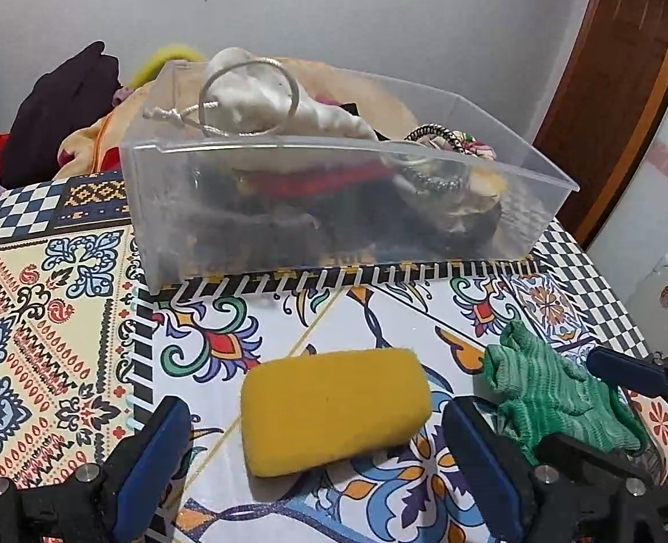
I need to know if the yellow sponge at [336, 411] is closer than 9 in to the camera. Yes
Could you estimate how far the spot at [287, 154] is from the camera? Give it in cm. About 12.6 cm
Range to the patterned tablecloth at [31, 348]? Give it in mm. About 114 mm
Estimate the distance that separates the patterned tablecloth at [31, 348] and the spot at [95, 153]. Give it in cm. About 49.8 cm
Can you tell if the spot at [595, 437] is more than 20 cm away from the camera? No
